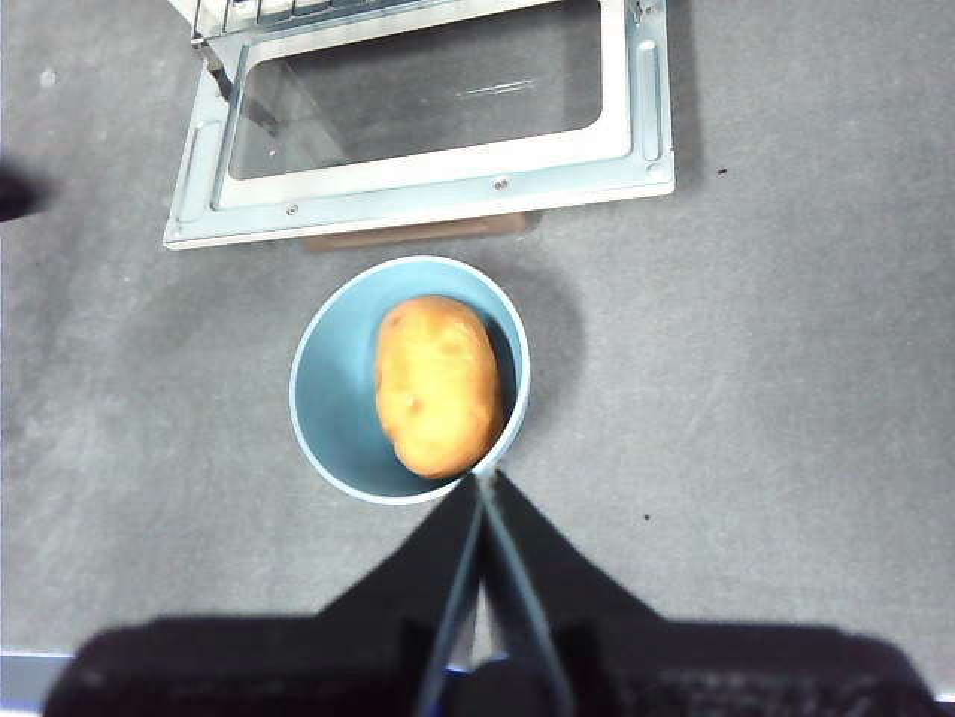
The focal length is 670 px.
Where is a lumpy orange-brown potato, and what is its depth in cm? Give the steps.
Pixel: (436, 365)
Opposite edges: (439, 298), (439, 477)
Size in pixels = 477 - 298 = 179 px
Real size ≈ 8.8 cm
Depth = focal length · real size / size in pixels = 670 · 8.8 / 179 = 32.9 cm
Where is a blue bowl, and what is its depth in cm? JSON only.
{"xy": [339, 433], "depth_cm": 33.6}
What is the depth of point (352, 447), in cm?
33.5
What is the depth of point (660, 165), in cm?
31.8
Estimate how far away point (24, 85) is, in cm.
53.6
